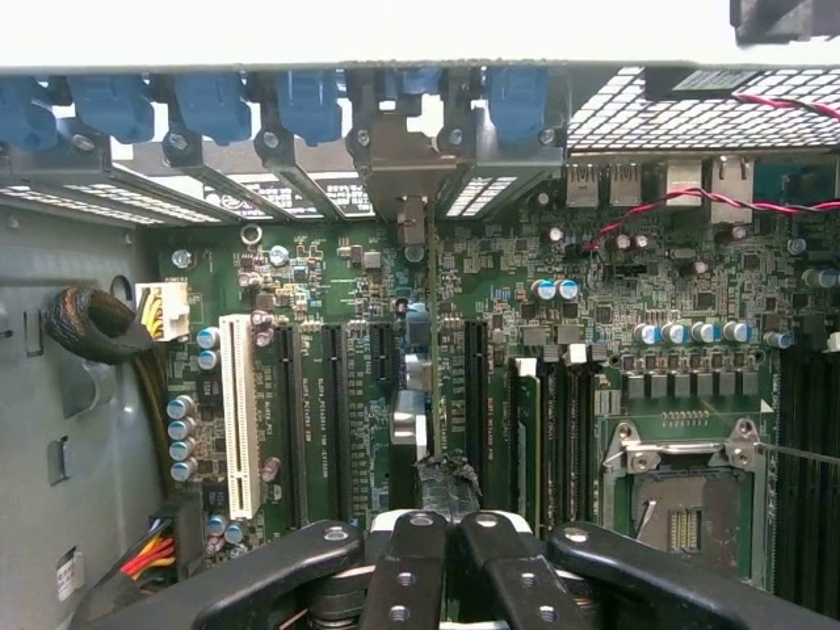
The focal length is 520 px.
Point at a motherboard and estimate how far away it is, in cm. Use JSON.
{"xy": [575, 348], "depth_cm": 21.2}
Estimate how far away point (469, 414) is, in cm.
22.7
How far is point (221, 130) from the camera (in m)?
0.105
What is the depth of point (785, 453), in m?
0.233
